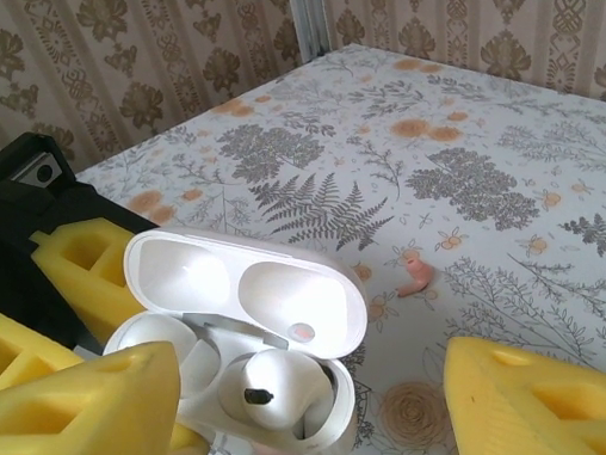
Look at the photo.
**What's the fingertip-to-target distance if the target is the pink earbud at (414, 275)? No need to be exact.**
26cm

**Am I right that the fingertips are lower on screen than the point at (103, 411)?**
no

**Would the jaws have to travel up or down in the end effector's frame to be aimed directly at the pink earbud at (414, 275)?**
down

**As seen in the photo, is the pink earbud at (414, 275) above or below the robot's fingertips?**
above

